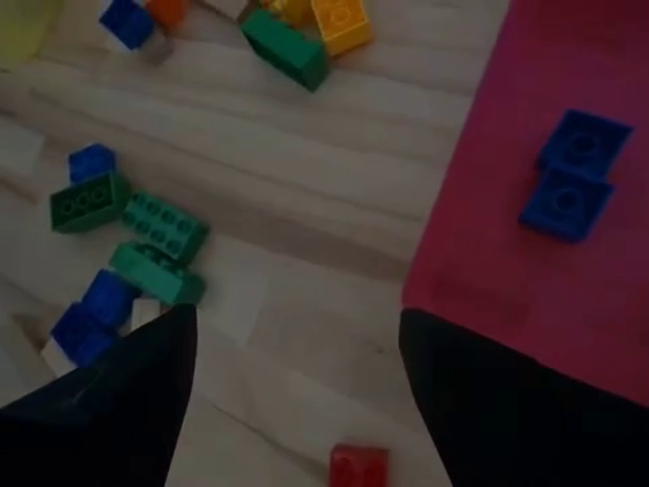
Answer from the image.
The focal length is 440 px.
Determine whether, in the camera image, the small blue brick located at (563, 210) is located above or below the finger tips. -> above
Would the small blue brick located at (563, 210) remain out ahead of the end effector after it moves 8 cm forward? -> yes
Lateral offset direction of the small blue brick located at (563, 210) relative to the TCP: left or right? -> right
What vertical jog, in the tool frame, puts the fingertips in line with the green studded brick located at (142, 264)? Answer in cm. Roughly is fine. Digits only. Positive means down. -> 7
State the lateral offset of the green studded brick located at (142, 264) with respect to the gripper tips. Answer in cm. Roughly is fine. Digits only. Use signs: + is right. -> -10
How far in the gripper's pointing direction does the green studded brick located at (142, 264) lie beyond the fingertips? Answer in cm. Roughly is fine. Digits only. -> 19
